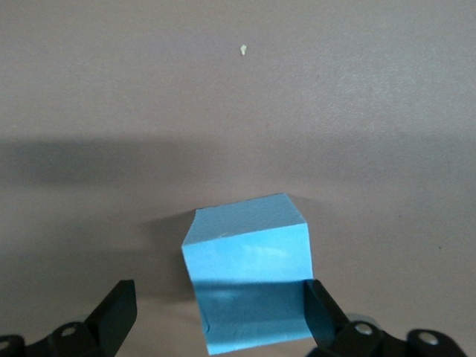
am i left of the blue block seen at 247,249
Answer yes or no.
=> yes
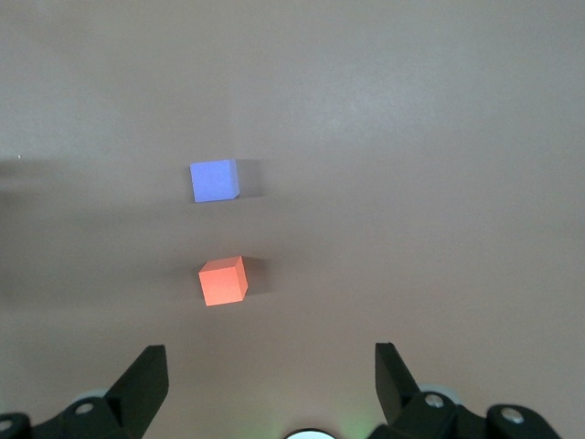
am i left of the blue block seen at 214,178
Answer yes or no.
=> no
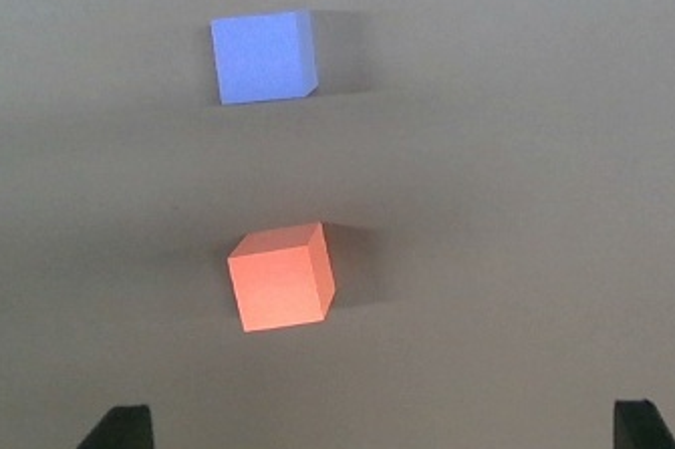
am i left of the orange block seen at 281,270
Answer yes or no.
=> no
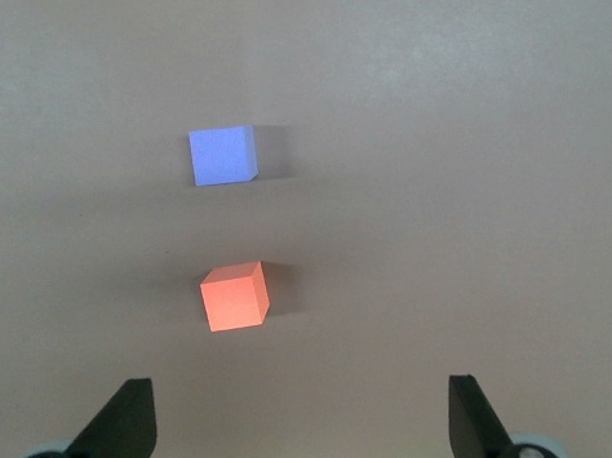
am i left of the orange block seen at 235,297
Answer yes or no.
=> no
